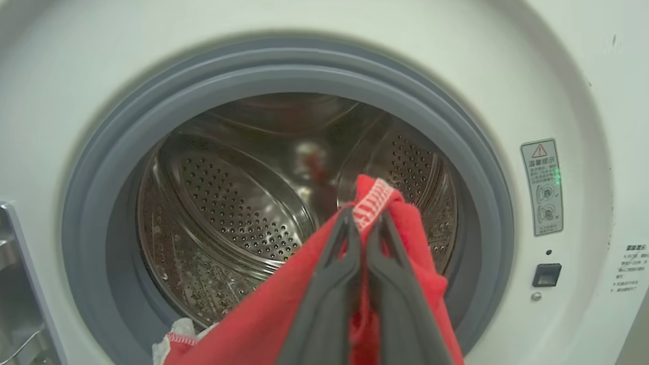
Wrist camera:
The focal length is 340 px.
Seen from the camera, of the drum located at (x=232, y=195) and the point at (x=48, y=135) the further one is the drum located at (x=232, y=195).
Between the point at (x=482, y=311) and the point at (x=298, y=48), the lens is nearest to the point at (x=298, y=48).
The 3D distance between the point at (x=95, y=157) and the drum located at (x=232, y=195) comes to 37.9 centimetres.
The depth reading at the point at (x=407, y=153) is 53.7 centimetres.
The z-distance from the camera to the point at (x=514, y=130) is 21.1 centimetres.
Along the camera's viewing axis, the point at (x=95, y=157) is 20.8 centimetres out.
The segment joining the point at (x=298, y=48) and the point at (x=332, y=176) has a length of 39.1 centimetres.
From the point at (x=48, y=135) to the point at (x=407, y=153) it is 44.6 centimetres.
